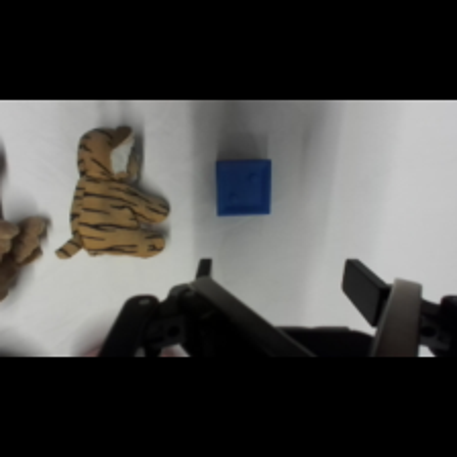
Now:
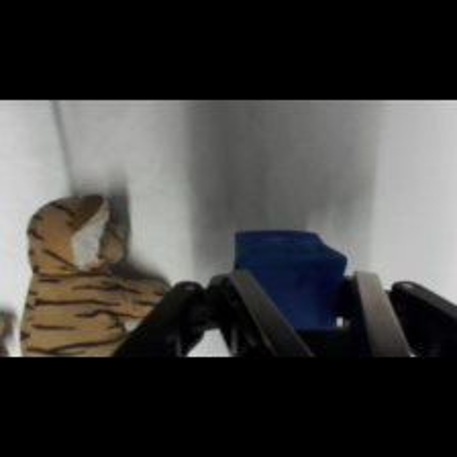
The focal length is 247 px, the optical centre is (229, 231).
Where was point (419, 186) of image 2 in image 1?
[346, 145]
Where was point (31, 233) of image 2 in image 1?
[82, 147]
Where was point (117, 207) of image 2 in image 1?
[135, 142]
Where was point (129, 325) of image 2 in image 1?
[142, 223]
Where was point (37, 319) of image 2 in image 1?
[85, 205]
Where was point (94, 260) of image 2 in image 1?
[124, 170]
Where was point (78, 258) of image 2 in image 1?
[114, 166]
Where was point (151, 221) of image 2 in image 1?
[159, 155]
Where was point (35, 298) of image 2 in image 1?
[83, 192]
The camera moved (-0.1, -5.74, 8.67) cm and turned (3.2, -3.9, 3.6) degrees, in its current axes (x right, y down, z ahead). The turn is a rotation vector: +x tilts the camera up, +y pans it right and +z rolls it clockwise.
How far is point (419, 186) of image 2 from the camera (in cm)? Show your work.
Same point in image 1: (346, 145)
Lens distortion: small
Corrected for the turn = (346, 145) rotated by (-3.2, 3.9, -3.6) degrees = (359, 150)
Disparity in x = 359 − 419 = -60 px
Pixels from centre = 359 − 229 = 130 px
Depth = (focal length × move right − pixels from centre × move ahead) ÷ disparity = (247 × (-0.1) − 130 × 8.67) ÷ (-60) = (-24.7 − 1127.1) ÷ (-60) = -1151.8 ÷ (-60) = 19.2 cm
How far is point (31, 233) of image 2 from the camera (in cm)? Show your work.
Same point in image 1: (82, 147)
Lens distortion: small
Corrected for the turn = (82, 147) rotated by (-3.2, 3.9, -3.6) degrees = (102, 173)
Disparity in x = 102 − 31 = 71 px
Pixels from centre = 102 − 229 = -127 px
Depth = (focal length × move right − pixels from centre × move ahead) ÷ disparity = (247 × (-0.1) − (-127) × 8.67) ÷ 71 = (-24.7 − (-1101.09)) ÷ 71 = 1076.39 ÷ 71 = 15.2 cm
